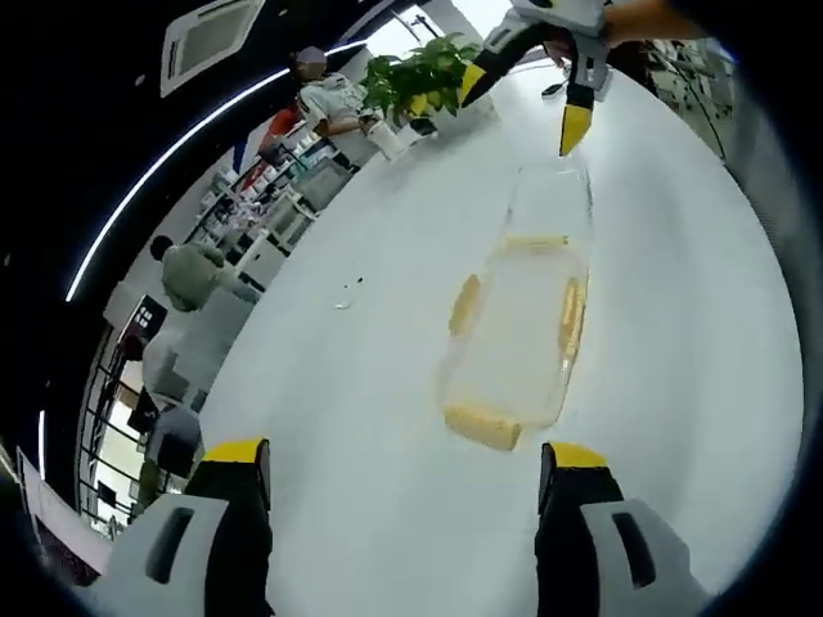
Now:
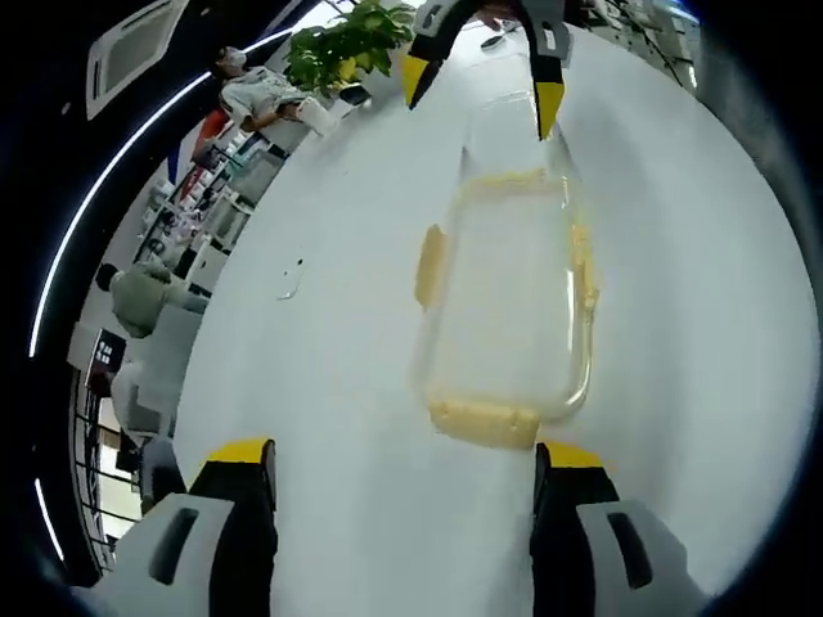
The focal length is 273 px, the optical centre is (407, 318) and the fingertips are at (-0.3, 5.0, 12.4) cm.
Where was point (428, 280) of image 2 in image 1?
[462, 313]
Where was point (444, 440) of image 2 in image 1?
[454, 439]
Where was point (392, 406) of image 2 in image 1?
[417, 409]
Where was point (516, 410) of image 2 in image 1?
[503, 417]
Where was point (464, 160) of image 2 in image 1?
[508, 218]
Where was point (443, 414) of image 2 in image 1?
[454, 417]
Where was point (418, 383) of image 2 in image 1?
[439, 393]
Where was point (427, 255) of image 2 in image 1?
[464, 293]
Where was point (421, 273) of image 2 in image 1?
[457, 306]
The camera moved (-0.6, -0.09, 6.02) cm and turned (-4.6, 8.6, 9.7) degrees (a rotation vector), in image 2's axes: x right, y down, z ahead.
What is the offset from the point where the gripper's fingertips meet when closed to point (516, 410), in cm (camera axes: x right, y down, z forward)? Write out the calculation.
Match in image 1: (503, 417)
Lens distortion: too large to triangulate
Estimated depth: about 13.0 cm
Right of the camera: about 5.8 cm
Down from the camera: about 4.9 cm
From the fingertips = (right, down, depth) - fingertips = (5.8, 4.9, 13.0) - (-0.3, 5.0, 12.4) = (6.1, -0.1, 0.6) cm
Between the fingers? no
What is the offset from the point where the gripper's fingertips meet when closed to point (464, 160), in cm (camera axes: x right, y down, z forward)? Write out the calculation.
Match in image 1: (508, 218)
Lens distortion: too large to triangulate
Estimated depth: about 25.1 cm
Right of the camera: about 6.2 cm
Down from the camera: about -16.9 cm
From the fingertips = (right, down, depth) - fingertips = (6.2, -16.9, 25.1) - (-0.3, 5.0, 12.4) = (6.5, -21.9, 12.7) cm
Between the fingers? no
